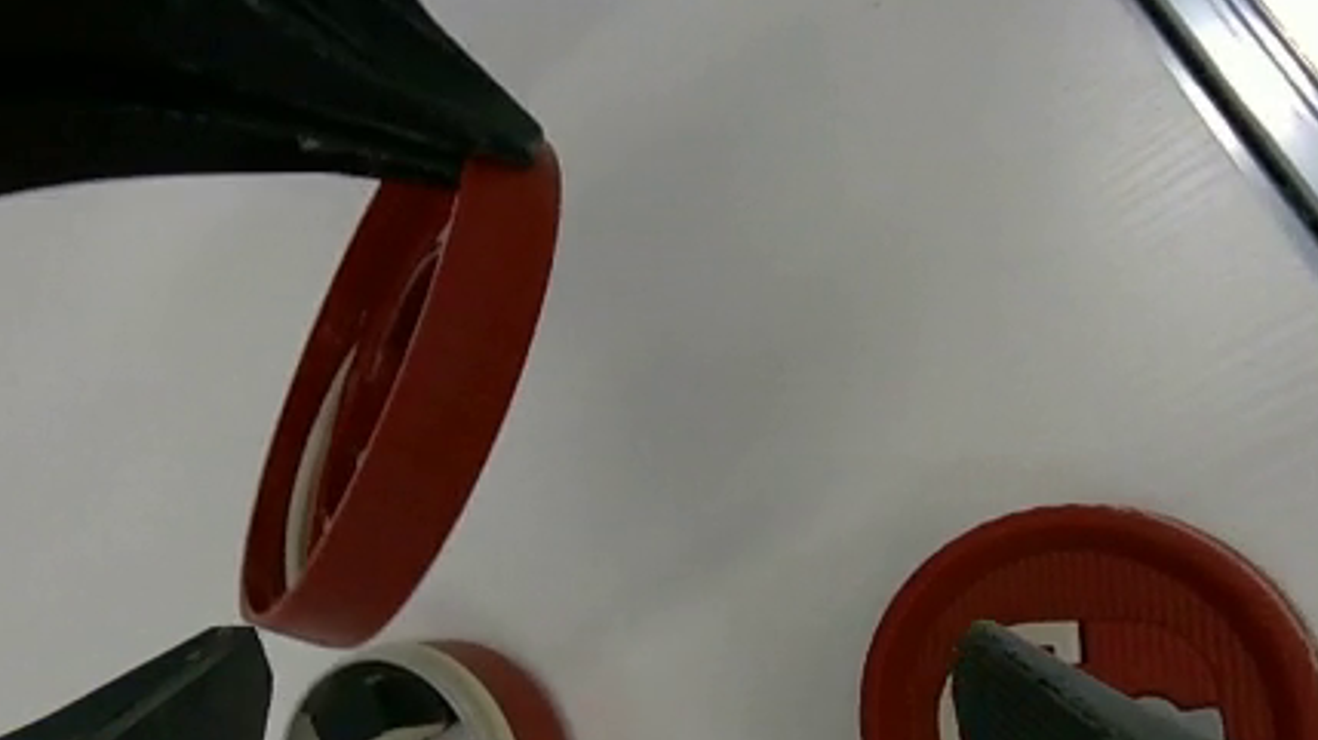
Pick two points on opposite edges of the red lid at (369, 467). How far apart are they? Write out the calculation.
Actual span ≈ 9.3 cm
Opposite edges: (301, 638), (491, 165)
Span in pixels = √((491 - 301)² + (638 - 165)²) = 510 px
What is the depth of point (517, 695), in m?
0.456
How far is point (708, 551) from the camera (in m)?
0.436
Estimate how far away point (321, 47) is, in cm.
17.9
